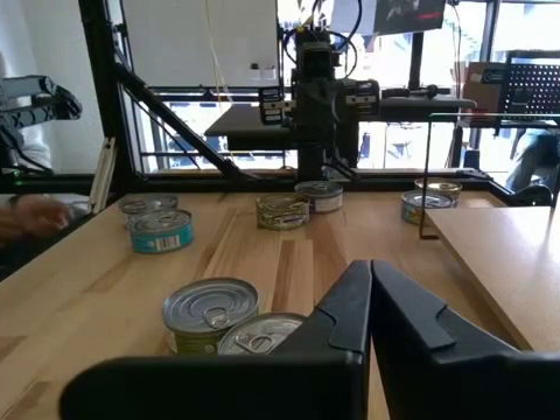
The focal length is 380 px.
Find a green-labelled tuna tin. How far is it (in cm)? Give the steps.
Position in the image: (215, 302)
Edges: (163, 316), (253, 316)
Size in the image = 253 − 163 = 90 px
True size ≈ 7.7 cm
Depth = focal length × true size / size in the image = 380 × 7.7 / 90 = 32.5 cm
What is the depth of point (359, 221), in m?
0.618
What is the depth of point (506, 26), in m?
3.226
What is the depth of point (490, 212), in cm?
53.7
